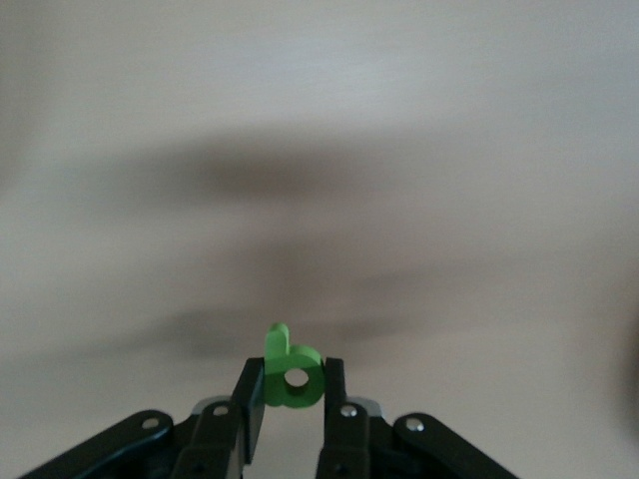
- distance from camera to the surface at 528,416: 227 millimetres
- Distance (the surface at 16,34, the surface at 327,76): 131 millimetres
- distance from camera to the surface at 327,76: 171 millimetres
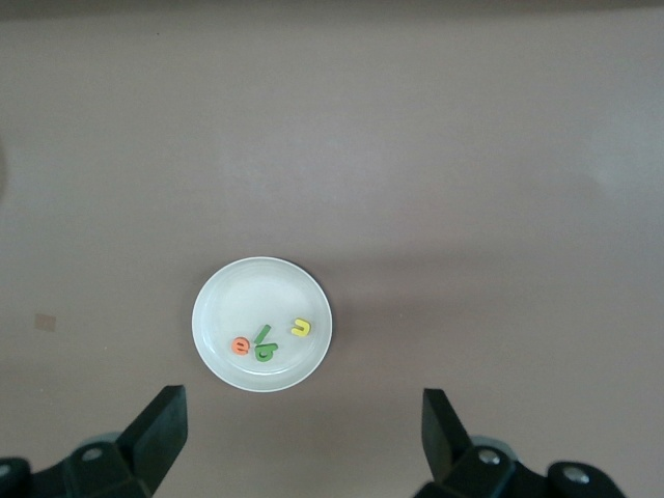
- distance from camera to the surface at 164,344: 596 millimetres
- Distance (the surface at 358,426, the surface at 488,177): 420 millimetres
- distance from camera to the surface at 488,177: 577 millimetres
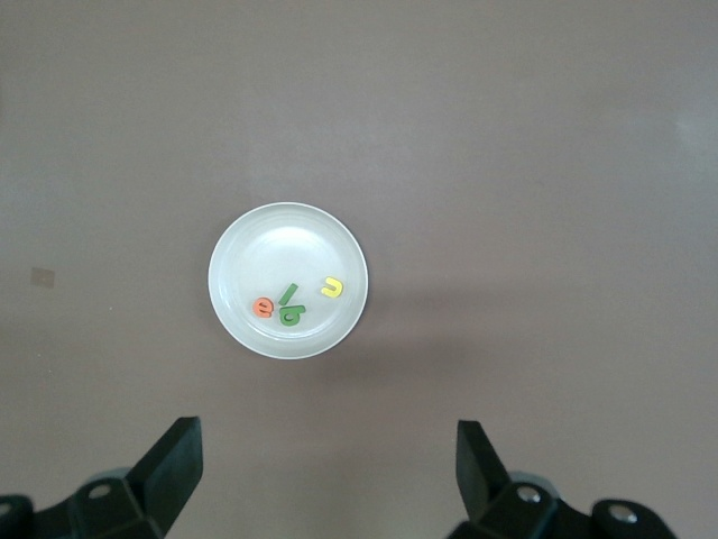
- distance from camera to the surface at 369,414: 590 millimetres
- Distance (the surface at 51,411, the surface at 174,451): 606 millimetres
- distance from camera to the surface at 185,284: 566 millimetres
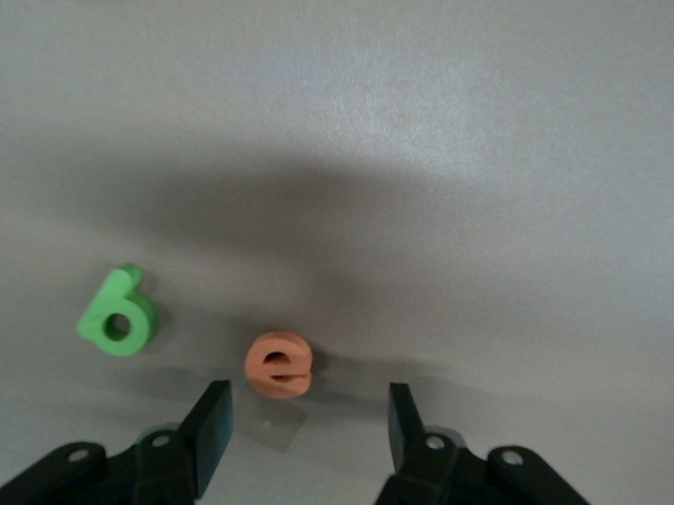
- distance from camera to the surface at 416,341: 162 millimetres
- Distance (the surface at 555,122, the surface at 490,157): 26 millimetres
- distance from camera to the surface at 654,81: 141 millimetres
